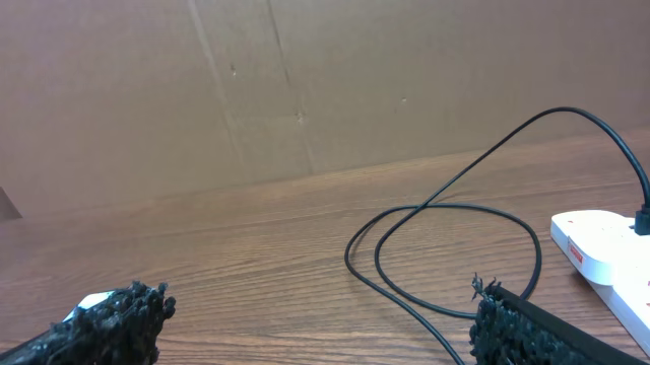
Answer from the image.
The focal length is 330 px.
Measured only along the gripper's pointing direction, how far away from the fingertips is the white adapter at 605,249?
Close to 155 millimetres.
What lateral correction lines the TCP up with the white adapter at 605,249?
It comes to 237 millimetres to the right.
